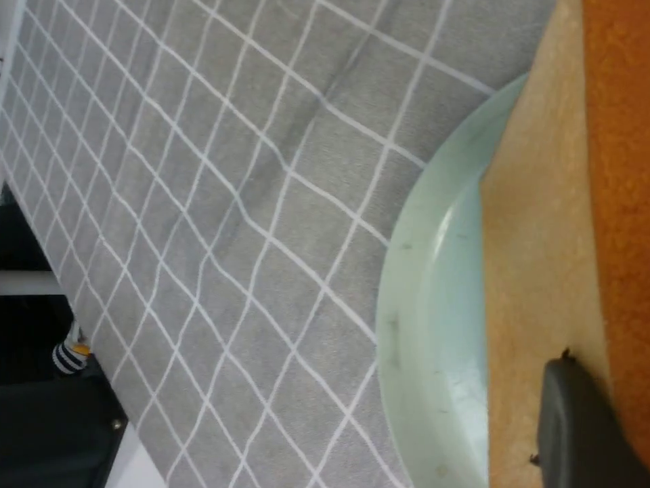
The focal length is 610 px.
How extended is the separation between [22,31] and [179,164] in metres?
0.450

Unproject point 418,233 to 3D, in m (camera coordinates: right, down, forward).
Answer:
(0.040, -0.005, 0.262)

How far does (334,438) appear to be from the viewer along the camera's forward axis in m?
0.305

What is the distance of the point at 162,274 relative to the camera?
453 mm

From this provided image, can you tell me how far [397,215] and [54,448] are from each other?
0.319m

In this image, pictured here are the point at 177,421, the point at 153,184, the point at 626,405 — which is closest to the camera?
the point at 626,405

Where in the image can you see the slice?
(542, 238)

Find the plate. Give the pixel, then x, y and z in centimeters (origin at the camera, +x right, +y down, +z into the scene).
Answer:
(426,304), at (4.4, 2.6, 26.2)

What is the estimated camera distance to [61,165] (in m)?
0.624

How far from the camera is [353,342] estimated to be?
301 millimetres

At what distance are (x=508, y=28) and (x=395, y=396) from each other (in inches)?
6.30

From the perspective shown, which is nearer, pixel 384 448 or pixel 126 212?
pixel 384 448

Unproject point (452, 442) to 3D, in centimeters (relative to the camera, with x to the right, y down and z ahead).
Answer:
(5.2, 8.1, 24.6)

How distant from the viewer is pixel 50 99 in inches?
26.24

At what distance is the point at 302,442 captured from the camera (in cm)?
32.3

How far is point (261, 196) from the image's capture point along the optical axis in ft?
1.202

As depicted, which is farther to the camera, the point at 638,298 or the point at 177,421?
the point at 177,421

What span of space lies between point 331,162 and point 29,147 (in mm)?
508

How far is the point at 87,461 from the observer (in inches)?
18.37
